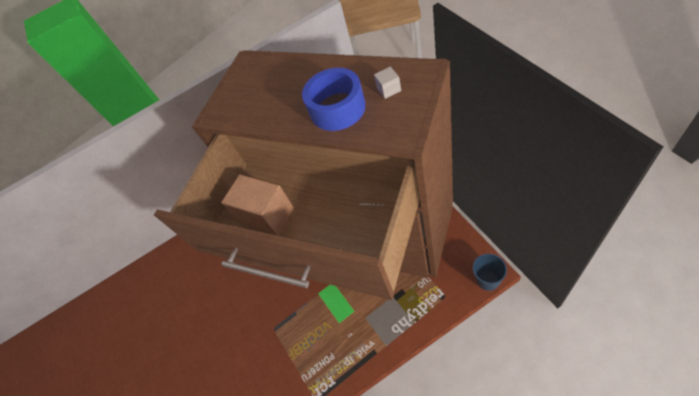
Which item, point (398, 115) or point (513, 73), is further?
point (513, 73)

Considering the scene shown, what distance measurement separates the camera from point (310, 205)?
2.730 ft

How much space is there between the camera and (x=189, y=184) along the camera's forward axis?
772mm

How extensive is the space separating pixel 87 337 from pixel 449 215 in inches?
41.85

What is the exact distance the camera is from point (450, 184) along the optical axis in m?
1.020

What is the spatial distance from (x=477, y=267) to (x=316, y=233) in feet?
1.418

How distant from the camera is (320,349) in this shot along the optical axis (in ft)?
3.346

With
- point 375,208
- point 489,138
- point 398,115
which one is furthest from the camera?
point 489,138

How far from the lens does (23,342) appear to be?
1.217 m

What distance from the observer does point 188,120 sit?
1.058 m

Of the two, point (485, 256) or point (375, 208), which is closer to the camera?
point (375, 208)

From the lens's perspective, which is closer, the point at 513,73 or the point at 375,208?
the point at 375,208

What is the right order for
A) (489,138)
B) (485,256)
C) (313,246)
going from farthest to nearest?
(489,138) → (485,256) → (313,246)

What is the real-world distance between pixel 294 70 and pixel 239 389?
0.755 meters

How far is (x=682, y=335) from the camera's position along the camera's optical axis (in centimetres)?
155.1

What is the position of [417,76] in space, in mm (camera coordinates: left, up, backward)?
(-119, 213, -731)

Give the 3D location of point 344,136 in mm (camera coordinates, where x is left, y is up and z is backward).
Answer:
(8, 102, -694)

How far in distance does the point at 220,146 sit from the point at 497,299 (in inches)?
54.56

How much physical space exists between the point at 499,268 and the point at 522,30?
6.941 feet

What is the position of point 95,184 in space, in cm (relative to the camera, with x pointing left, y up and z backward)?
(63.3, 3.4, -104.2)

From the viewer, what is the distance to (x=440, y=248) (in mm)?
1041

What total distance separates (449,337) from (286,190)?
1.175 meters

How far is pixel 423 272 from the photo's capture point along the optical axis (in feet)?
3.347
